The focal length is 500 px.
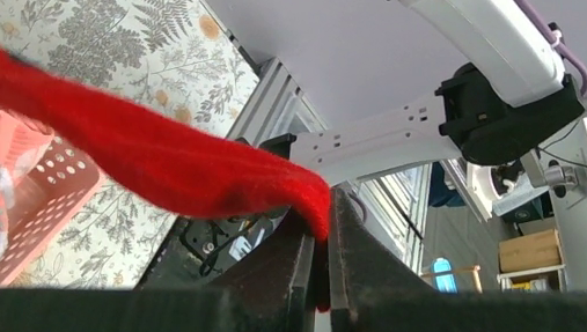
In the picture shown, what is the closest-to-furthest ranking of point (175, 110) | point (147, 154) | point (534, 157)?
point (147, 154) → point (175, 110) → point (534, 157)

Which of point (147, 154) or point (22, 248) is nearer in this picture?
point (147, 154)

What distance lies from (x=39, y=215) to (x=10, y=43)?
187 mm

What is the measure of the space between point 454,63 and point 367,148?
1.284 feet

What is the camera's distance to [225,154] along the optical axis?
0.140 m

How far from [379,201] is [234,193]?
967 millimetres

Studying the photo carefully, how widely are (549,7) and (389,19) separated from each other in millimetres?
247

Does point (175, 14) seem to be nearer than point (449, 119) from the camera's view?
No

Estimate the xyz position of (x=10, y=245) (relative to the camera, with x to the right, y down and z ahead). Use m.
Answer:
(-0.236, 0.066, 0.440)

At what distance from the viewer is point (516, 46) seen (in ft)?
1.235

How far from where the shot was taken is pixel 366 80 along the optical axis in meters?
0.902

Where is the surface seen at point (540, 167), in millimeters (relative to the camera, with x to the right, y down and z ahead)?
(515, 3, 1000)

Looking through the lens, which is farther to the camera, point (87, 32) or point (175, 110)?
point (175, 110)

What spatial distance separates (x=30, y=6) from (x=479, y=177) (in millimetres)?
1310

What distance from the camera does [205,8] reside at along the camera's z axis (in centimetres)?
78.5

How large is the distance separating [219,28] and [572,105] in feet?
1.827

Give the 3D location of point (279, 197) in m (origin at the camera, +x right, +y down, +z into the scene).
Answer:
(-0.003, 0.007, 0.122)

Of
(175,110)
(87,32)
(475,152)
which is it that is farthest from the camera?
(175,110)

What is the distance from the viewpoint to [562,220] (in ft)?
3.402

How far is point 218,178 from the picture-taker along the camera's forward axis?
0.135m

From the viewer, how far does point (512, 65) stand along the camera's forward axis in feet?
1.290

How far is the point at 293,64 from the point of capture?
3.003ft

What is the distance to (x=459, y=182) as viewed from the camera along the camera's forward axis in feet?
4.835
